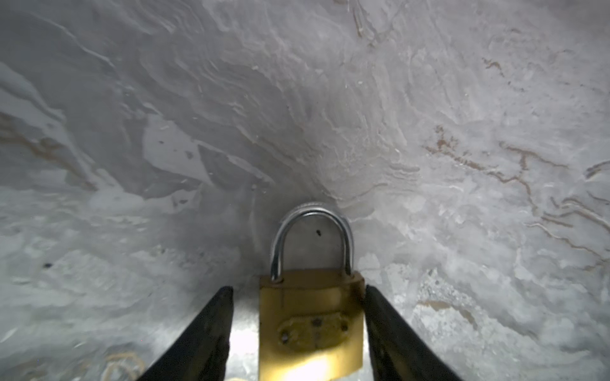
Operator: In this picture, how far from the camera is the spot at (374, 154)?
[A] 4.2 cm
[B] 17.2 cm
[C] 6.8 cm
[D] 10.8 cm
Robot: D
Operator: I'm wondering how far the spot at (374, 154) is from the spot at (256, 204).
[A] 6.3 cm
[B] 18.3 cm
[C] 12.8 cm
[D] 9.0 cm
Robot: A
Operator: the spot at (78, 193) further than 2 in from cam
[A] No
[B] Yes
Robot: B
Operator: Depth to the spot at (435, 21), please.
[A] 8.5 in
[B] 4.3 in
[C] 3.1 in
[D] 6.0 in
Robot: B
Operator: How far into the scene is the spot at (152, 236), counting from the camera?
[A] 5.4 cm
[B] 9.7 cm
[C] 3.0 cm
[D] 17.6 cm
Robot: B
